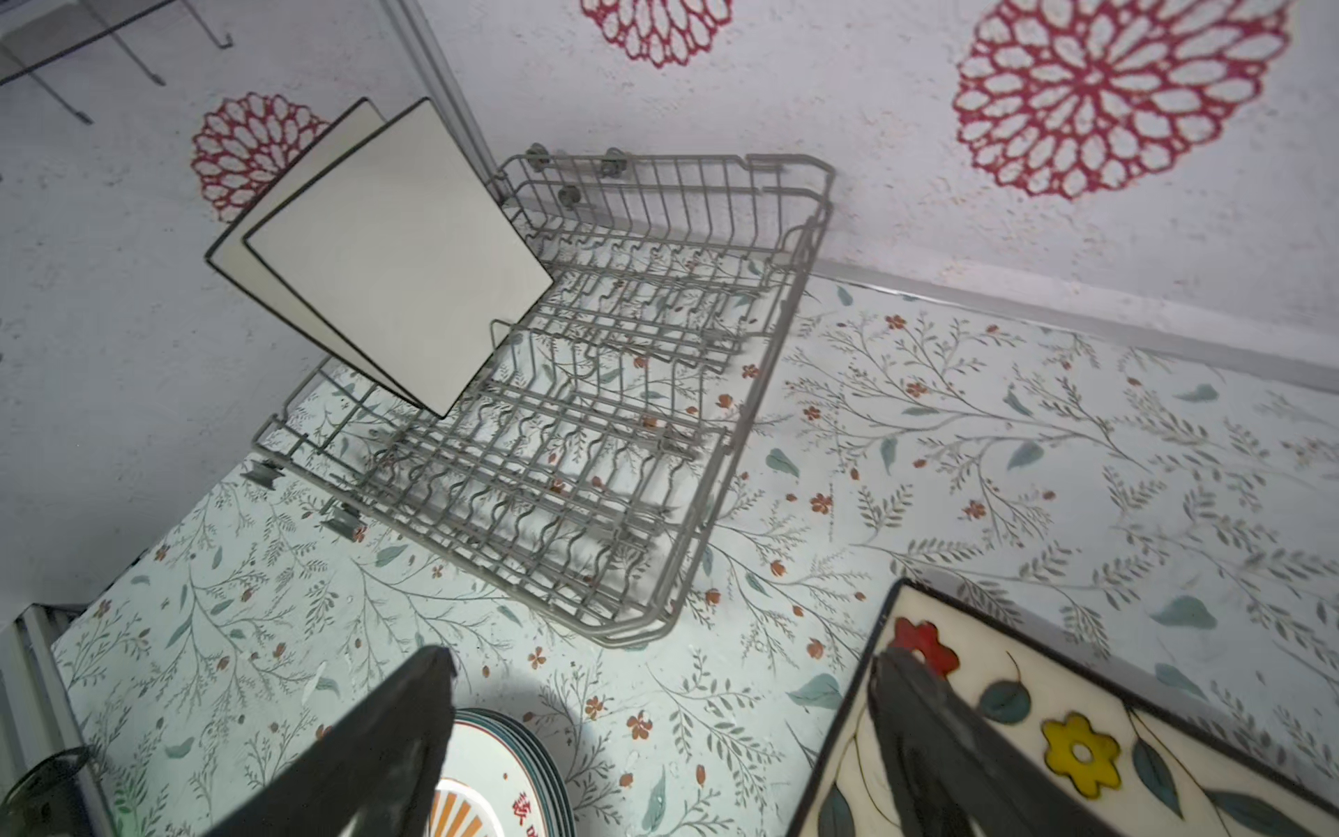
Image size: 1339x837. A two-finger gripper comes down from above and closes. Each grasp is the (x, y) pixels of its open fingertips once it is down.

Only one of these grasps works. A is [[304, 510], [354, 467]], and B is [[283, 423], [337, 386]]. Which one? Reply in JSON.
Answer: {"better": "A", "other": "finger_hits_object"}

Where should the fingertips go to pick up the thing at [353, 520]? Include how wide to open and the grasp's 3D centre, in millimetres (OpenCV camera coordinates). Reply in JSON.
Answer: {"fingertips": [[292, 493], [331, 465]], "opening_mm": 38, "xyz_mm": [-322, 62, 426]}

